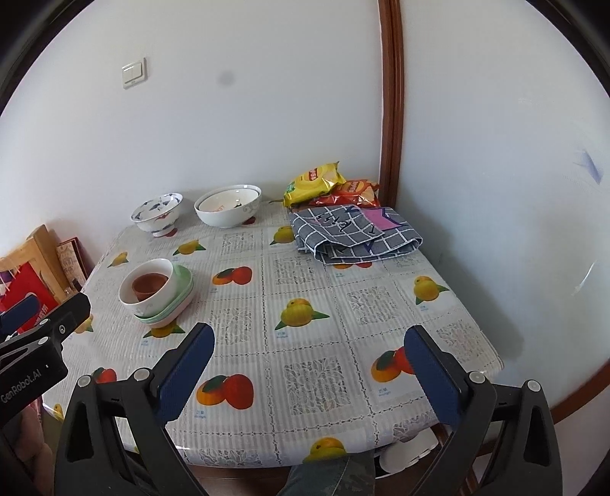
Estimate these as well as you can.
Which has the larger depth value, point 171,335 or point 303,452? Point 171,335, it's more distant.
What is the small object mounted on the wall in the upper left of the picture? A light switch
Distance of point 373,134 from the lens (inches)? The depth is 27.4 in.
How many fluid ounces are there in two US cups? 16 fluid ounces
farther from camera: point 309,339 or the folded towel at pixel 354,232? The folded towel at pixel 354,232 is more distant.
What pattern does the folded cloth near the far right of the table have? The folded cloth has a grid of light lines on a dark background.
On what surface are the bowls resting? A table with a printed tablecloth
